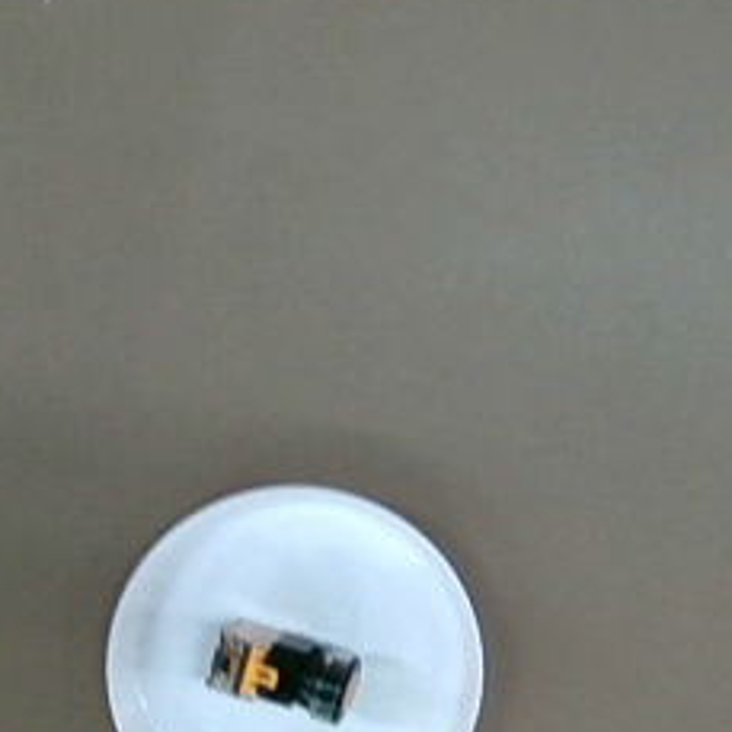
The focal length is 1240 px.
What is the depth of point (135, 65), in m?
0.595
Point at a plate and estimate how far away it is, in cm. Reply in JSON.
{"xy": [324, 564], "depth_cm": 61.2}
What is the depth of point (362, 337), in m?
0.613
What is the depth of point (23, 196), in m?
0.596
